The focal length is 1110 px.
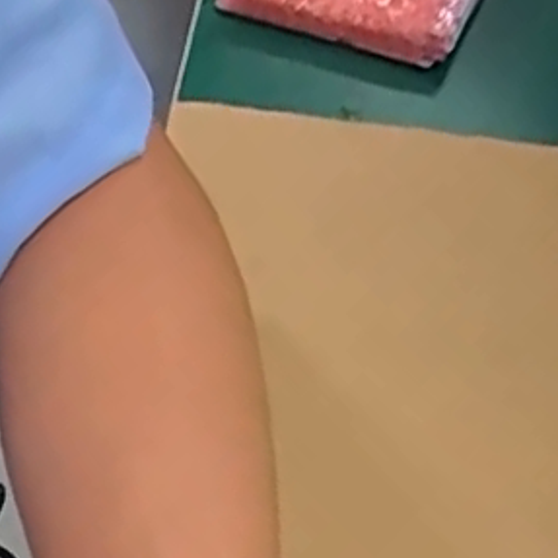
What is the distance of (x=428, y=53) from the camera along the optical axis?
586mm

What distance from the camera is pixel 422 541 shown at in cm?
42.6

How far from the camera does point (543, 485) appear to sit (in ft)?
1.35

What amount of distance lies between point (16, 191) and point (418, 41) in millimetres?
307

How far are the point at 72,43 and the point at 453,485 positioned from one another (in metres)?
0.21

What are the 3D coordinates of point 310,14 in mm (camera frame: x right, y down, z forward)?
(16, -139, 586)

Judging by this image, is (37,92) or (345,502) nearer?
(37,92)

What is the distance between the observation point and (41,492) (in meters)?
0.30

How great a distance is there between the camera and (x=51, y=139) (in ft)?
1.10

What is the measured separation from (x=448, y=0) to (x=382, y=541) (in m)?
0.30

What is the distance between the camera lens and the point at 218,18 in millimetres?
627

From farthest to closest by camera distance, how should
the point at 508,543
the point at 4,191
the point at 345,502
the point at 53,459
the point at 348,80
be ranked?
the point at 348,80, the point at 345,502, the point at 508,543, the point at 4,191, the point at 53,459

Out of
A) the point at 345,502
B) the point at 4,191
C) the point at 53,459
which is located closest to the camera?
the point at 53,459

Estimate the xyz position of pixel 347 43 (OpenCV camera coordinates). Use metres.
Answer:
(0.036, -0.125, 0.594)

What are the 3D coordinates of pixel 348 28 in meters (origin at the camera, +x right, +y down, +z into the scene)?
(0.037, -0.132, 0.587)

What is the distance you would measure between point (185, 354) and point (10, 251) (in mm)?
71

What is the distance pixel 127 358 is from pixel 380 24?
328 mm

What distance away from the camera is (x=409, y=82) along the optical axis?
0.60 metres

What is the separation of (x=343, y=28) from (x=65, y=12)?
0.27 m

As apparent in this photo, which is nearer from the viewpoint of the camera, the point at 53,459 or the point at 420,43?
the point at 53,459

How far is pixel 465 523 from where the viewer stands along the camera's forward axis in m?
0.41

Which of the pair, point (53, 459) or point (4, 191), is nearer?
point (53, 459)

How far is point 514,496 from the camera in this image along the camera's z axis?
40.9 cm
